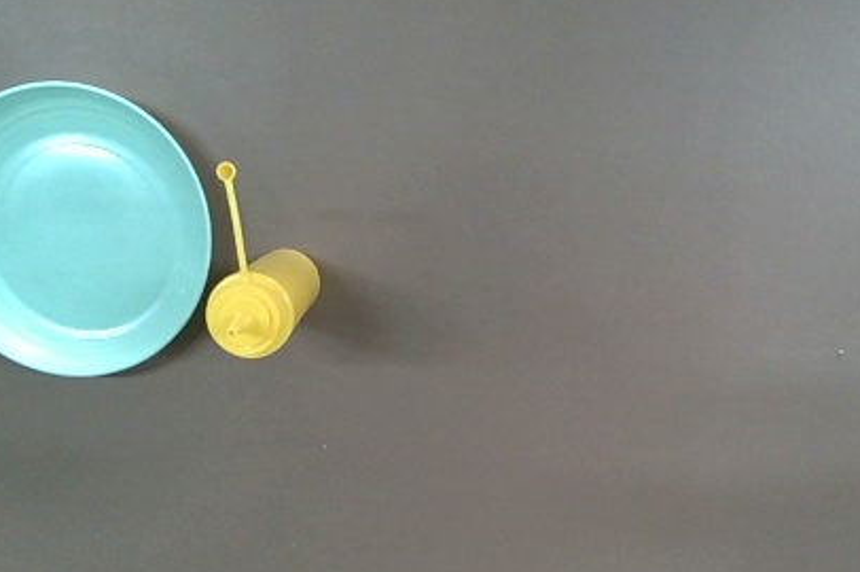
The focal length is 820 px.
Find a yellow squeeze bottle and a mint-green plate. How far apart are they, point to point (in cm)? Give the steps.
Yellow squeeze bottle: at (255, 306), depth: about 43.1 cm
Mint-green plate: at (68, 225), depth: about 57.2 cm
Offset across the image: about 17.4 cm
Depth offset = 57.2 - 43.1 = 14.1 cm
Total distance = sqrt(offset across the image^2 + depth offset^2) = sqrt(17.4^2 + 14.1^2) = 22.4 cm
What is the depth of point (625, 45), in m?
0.549
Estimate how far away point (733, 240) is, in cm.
57.3
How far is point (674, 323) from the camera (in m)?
0.585
